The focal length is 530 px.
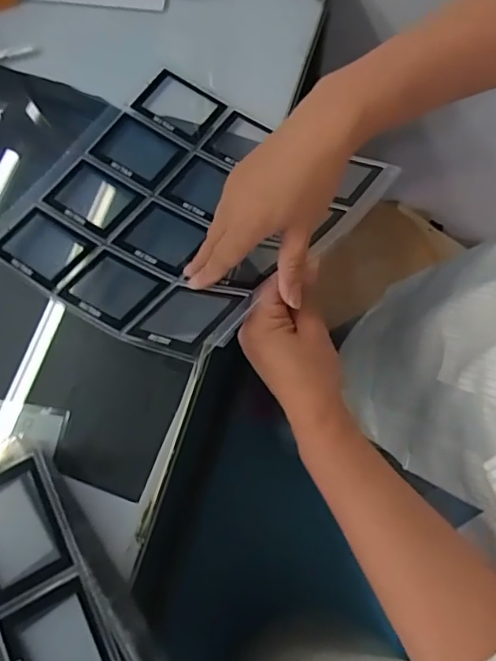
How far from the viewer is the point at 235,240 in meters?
0.368

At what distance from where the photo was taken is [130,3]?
1.932ft

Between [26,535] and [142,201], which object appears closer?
[26,535]

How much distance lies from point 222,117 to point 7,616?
0.471 metres

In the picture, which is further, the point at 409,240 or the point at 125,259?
the point at 409,240

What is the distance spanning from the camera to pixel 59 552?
16.35 inches

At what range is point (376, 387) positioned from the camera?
1.837ft

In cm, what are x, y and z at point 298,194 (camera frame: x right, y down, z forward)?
(3.4, -9.0, 34.4)

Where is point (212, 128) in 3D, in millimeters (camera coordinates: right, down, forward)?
(-37, -213, 544)

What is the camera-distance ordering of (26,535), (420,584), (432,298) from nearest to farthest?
(420,584), (26,535), (432,298)

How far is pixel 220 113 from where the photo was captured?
556 millimetres

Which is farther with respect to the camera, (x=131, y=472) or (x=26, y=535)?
(x=131, y=472)

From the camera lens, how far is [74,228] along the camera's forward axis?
20.14 inches

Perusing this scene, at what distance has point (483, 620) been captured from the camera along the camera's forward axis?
304mm

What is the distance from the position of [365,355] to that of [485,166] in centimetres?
53.2

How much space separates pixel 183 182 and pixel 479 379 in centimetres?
32.7

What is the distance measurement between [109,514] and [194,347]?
0.636 feet

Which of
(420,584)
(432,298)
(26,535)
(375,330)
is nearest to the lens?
(420,584)

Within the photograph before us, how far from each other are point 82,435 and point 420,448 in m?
0.299

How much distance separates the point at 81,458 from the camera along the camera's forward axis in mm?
486

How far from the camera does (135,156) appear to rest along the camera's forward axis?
0.535m

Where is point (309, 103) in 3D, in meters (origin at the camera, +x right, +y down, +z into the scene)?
(0.040, -0.150, 0.337)

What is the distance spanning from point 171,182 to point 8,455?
0.920ft
